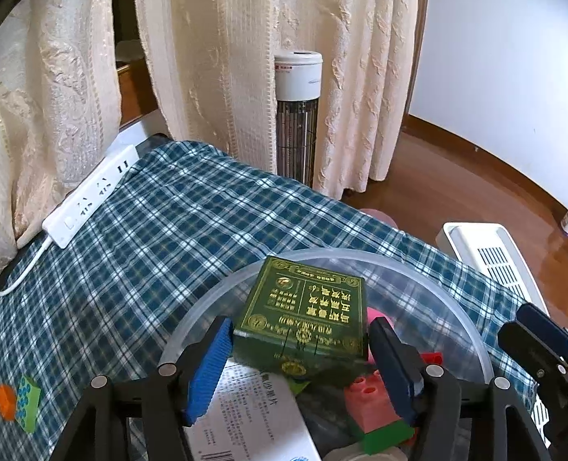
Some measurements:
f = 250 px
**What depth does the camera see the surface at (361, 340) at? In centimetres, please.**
10.4 cm

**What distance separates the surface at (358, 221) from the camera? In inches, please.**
9.7 in

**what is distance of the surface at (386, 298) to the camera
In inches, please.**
7.4 in

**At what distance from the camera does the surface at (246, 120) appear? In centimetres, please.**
43.2 cm

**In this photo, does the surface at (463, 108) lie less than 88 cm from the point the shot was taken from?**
no

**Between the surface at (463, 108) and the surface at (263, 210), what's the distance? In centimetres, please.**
236.2 cm

